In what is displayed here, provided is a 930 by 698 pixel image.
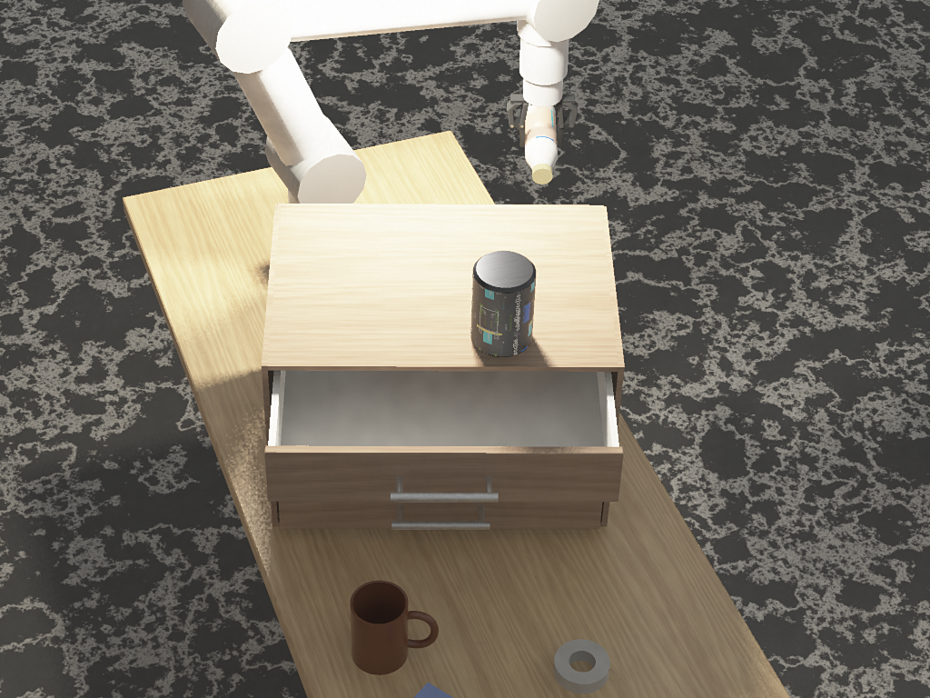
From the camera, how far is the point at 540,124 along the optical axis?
2.872 meters

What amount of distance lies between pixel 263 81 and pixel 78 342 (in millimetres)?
1269

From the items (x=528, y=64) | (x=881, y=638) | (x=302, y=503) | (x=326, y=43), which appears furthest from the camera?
(x=326, y=43)

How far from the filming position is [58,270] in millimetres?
3779

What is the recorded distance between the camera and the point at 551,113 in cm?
290.4

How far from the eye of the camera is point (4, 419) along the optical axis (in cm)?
347.8

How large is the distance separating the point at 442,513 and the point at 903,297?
1659mm

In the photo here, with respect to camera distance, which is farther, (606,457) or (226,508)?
(226,508)

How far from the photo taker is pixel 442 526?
237.9 centimetres

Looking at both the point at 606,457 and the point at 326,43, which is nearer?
the point at 606,457

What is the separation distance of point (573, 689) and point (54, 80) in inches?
96.50

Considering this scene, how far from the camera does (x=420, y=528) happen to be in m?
2.380

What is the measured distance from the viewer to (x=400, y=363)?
225.7 centimetres

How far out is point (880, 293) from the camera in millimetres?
3786

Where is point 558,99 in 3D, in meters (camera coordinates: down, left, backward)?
(-0.365, -0.138, -2.797)

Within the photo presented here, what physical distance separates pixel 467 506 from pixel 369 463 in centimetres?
26.7

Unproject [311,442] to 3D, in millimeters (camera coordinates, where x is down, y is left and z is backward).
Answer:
(111, 183, -2283)
